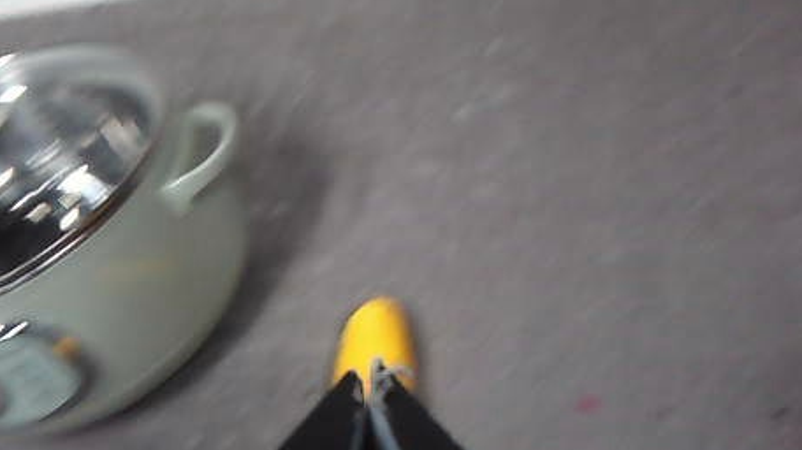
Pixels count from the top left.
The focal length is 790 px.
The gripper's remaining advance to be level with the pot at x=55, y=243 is 10.0 in.
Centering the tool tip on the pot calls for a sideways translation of 6.3 in left.
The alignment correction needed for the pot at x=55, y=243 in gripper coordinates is 6.3 in left and 2.9 in down.
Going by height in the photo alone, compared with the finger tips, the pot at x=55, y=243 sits higher.
